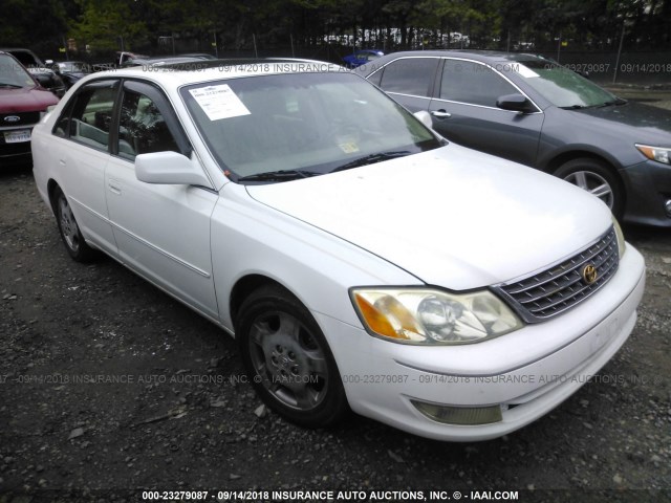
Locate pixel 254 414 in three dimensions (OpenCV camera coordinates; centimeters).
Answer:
(-41, 83, 273)

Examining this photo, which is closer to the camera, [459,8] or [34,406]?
[34,406]

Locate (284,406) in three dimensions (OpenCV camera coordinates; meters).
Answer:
(-0.25, 0.75, 2.59)

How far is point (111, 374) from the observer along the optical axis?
123 inches

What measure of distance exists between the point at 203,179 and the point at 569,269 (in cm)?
178

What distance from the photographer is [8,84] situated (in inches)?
334

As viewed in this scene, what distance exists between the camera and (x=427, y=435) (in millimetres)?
2070

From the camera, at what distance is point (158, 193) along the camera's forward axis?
3.05m

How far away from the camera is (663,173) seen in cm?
434

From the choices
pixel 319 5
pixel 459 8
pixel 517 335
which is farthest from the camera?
pixel 319 5

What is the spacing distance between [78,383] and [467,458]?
2176 mm

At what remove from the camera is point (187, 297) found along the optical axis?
3.12 meters

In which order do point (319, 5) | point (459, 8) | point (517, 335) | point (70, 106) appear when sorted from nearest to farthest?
point (517, 335)
point (70, 106)
point (459, 8)
point (319, 5)

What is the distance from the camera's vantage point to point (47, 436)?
2646 millimetres

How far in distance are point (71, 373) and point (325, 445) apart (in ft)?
5.46

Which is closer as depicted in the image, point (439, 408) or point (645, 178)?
point (439, 408)

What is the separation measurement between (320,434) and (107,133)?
2.53 metres

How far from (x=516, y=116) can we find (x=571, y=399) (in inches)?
129

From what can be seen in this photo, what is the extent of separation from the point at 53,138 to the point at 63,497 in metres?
3.14

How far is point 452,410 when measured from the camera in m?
2.00

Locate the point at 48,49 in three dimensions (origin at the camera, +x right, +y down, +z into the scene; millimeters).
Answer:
(-18701, -13162, 34969)

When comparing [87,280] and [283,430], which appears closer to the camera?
[283,430]

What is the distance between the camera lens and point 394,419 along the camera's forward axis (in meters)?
2.11
